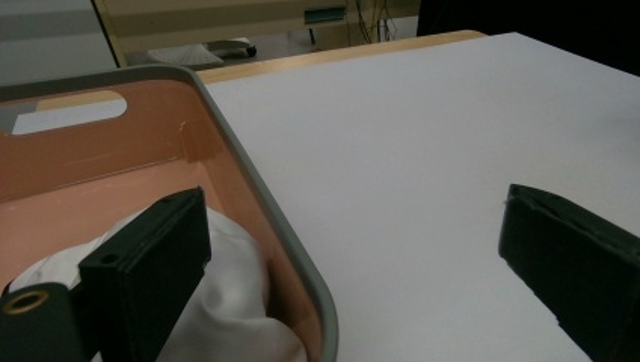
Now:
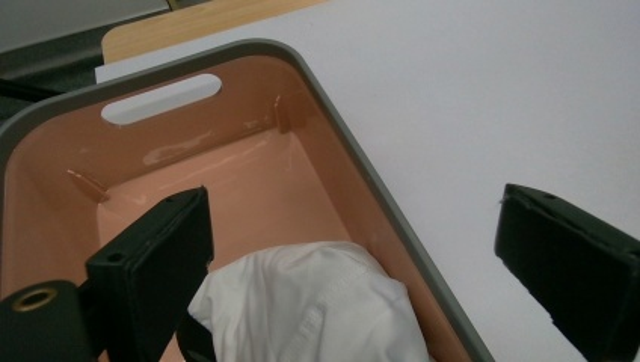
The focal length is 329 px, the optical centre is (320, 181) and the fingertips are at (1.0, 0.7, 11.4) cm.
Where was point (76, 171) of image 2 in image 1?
out of view
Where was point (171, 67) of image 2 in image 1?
[73, 78]
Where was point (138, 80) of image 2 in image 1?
[39, 86]
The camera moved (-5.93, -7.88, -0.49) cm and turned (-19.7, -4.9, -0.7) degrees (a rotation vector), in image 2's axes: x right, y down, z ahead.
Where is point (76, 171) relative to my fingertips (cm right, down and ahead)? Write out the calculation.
Same point in image 1: out of view, so can't triangulate
Depth by eye ≈ 23.7 cm
Right of the camera ≈ -17.8 cm
Down from the camera ≈ -0.7 cm
From the fingertips = (right, down, depth) - fingertips = (-17.8, -0.7, 23.7) - (1.0, 0.7, 11.4) = (-18.8, -1.4, 12.3) cm
Between the fingers? no
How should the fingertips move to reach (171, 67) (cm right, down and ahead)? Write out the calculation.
Same point in image 1: (73, 78)
Lens distortion: small
Corrected for the turn = (73, 78) rotated by (19.7, 4.9, 0.7) degrees = (76, -59)
Shift in y = -59 - 67 = -126 px
Pixels from centre = -59 - 181 = -240 px
Depth = (focal length · move down - pixels from centre · move ahead) / shift = (329 · (-7.88) - (-240) · (-0.49)) / (-126) = (-2592.52 - 117.6) / (-126) = -2710.12 / (-126) = 21.5 cm
Right of the camera = (x - centre x) · depth / focal length = (171 - 320) · 21.5 / 329 = -9.7 cm
Down from the camera = (y - centre y) · depth / focal length = (67 - 181) · 21.5 / 329 = -7.4 cm
From the fingertips = (right, down, depth) - fingertips = (-9.7, -7.4, 21.5) - (1.0, 0.7, 11.4) = (-10.7, -8.1, 10.1) cm
Between the fingers? no
